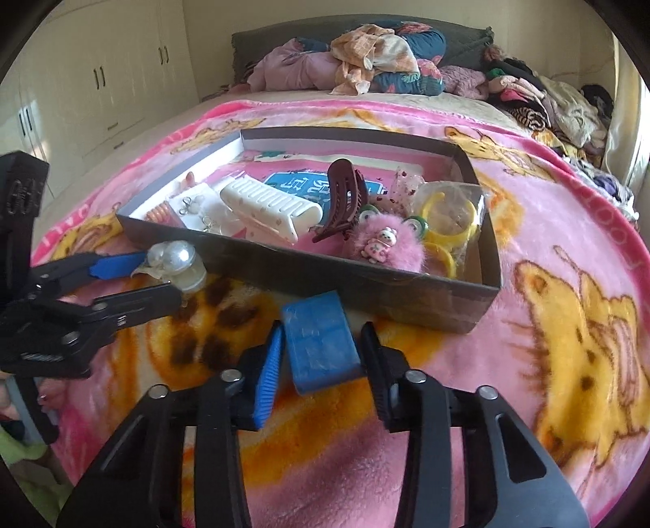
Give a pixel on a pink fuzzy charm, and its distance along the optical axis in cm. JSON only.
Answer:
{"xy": [386, 243], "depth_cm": 10.8}

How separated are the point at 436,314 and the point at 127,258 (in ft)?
0.725

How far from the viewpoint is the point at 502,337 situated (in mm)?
110

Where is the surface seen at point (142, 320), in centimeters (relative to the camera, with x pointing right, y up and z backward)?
(-9.3, -2.8, -10.2)

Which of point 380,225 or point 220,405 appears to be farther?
point 380,225

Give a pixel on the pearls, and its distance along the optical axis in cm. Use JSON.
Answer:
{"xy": [174, 260], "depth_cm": 13.2}

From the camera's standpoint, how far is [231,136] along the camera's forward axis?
30.5cm

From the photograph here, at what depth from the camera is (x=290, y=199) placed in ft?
0.503

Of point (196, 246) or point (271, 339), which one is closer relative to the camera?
point (271, 339)

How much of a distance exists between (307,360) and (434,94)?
4.103 ft

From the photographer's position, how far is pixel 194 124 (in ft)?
1.767

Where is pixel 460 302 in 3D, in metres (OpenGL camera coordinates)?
(0.064, -0.017, -0.103)

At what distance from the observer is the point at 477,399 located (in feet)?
0.201

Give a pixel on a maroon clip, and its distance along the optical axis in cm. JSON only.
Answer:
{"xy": [342, 195], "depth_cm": 17.1}

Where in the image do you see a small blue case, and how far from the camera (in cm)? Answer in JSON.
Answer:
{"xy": [321, 346], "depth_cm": 10.5}

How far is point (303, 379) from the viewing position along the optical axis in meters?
0.097

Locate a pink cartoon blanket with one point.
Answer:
[568,325]

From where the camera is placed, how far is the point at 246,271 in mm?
144

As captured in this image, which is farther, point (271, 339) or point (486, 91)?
point (486, 91)

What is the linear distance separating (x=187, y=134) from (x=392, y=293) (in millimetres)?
672

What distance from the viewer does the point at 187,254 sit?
13.5 cm

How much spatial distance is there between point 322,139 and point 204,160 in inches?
6.13
